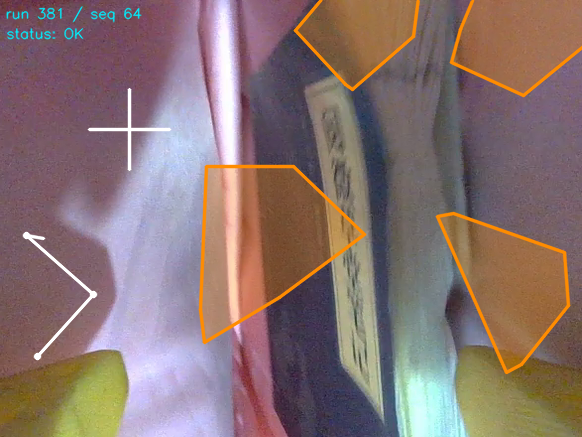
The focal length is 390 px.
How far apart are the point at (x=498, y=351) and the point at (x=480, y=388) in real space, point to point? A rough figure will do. 0.01 m.
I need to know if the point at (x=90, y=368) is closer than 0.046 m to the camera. No.
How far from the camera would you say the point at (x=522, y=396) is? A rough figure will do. 0.07 m.
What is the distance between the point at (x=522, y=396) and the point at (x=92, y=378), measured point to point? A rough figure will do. 0.08 m.
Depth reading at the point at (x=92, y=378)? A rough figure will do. 0.08 m.
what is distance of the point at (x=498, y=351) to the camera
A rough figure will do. 0.08 m.
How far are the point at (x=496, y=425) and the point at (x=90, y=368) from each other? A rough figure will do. 0.08 m.
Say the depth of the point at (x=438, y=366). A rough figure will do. 0.10 m.
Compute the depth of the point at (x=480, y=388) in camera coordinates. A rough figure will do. 0.08 m.
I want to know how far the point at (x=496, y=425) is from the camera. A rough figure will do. 0.08 m.
